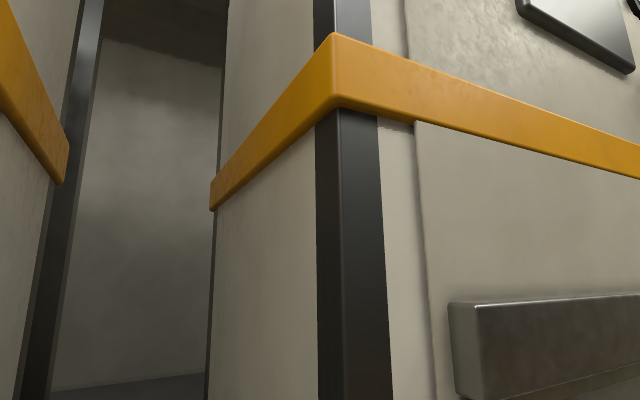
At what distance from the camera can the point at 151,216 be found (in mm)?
3923

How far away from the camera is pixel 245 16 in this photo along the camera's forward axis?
1.389m

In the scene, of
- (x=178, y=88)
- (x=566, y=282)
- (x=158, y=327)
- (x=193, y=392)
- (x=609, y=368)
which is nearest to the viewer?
(x=609, y=368)

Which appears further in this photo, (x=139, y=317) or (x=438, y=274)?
(x=139, y=317)

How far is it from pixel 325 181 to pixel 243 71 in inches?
34.21

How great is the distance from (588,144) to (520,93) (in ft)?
1.058

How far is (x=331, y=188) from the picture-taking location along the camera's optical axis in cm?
63.5

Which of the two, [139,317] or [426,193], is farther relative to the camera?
[139,317]

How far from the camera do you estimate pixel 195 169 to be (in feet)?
14.002

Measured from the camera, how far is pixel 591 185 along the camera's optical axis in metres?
1.020

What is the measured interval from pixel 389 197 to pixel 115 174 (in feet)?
13.107

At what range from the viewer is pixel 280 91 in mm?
932

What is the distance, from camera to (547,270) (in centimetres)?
82.7

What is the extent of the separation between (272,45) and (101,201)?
3.511 m

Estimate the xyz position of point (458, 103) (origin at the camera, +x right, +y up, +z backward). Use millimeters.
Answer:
(316, 220, -790)

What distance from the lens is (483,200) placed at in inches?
30.21

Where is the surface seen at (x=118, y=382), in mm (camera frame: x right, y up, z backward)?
(-2017, -1827, -3463)

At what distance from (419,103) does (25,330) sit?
1.189 metres

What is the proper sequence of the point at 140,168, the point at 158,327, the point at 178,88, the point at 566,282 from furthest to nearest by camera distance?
the point at 178,88
the point at 140,168
the point at 158,327
the point at 566,282

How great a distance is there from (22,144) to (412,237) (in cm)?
87.3

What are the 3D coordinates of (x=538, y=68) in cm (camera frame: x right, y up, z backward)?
(64.2, 38.6, -101.6)

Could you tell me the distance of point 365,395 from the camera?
0.549 meters
